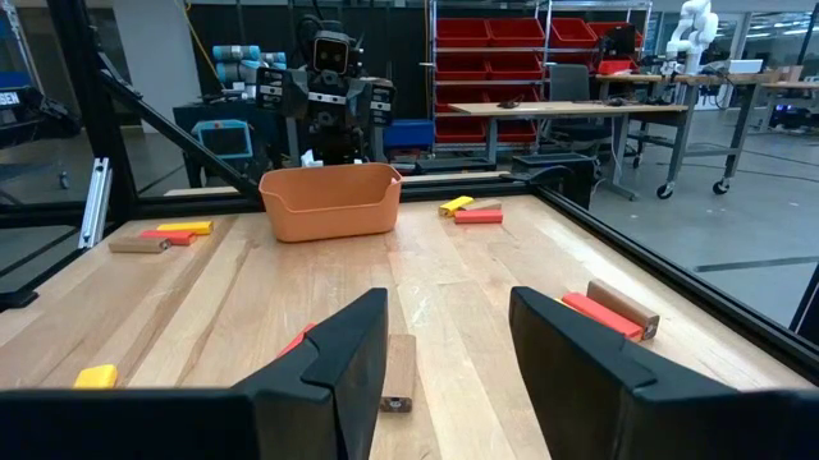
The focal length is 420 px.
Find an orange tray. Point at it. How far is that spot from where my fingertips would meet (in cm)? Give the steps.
Where the fingertips would meet: at (452, 303), depth ≈ 10.9 cm
Orange tray: at (309, 192), depth ≈ 68.6 cm
Ahead = object depth - fingertip depth = 68.6 - 10.9 = 57.7 cm
Right of the fingertips ≈ -18.1 cm
Down from the fingertips ≈ -8.7 cm
Straight-line distance = sqrt(ahead^2 + right^2 + down^2) = sqrt(57.7^2 + (-18.1)^2 + (-8.7)^2) = 61.1 cm
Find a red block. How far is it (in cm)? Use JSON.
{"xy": [481, 216], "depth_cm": 64.8}
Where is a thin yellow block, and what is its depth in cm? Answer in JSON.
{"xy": [97, 377], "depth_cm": 31.7}
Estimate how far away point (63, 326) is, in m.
0.41
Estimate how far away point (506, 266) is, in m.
0.51
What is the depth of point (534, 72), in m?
3.73
